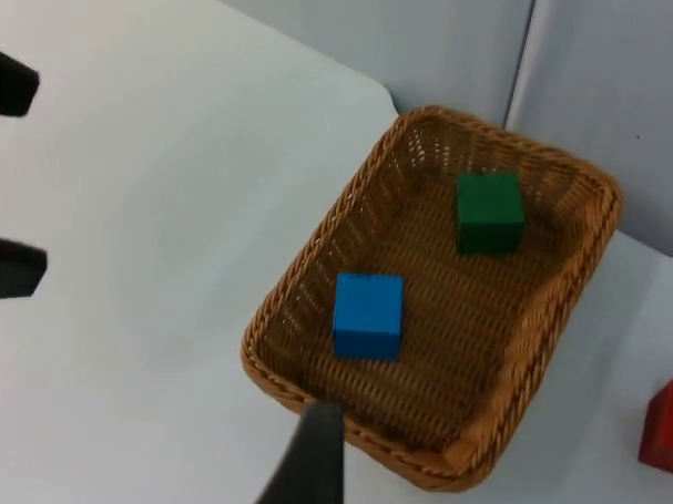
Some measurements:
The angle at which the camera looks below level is 59 deg.
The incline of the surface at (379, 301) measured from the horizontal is 2 deg.
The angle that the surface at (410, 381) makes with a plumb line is 89 deg.
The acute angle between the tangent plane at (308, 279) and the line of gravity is 13 deg.
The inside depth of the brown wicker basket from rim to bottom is 5.6 centimeters.
